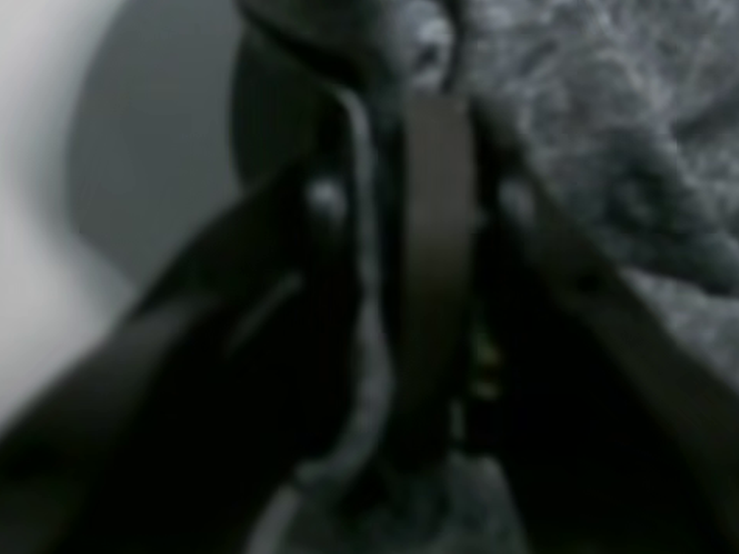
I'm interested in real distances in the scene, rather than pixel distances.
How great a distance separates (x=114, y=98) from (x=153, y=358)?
0.256 feet

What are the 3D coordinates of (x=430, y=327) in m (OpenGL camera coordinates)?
(0.007, -0.006, -0.099)

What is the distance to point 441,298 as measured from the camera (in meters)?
0.098

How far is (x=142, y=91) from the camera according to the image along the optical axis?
14.0 cm

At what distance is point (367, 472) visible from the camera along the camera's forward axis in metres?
0.110

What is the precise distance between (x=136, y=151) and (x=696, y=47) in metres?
0.101

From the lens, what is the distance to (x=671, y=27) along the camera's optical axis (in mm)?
149

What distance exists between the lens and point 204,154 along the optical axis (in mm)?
143

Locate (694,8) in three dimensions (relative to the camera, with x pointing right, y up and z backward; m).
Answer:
(0.060, 0.049, -0.150)

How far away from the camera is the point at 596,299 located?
3.22 inches

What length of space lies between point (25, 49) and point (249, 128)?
3.8 centimetres

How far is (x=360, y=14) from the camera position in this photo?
0.106 metres

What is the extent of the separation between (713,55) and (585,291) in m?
0.090

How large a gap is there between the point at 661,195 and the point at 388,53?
0.058 metres

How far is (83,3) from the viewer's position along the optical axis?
5.42 inches

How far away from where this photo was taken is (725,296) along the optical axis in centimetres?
14.8

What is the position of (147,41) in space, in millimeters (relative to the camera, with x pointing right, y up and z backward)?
(-37, 40, -140)
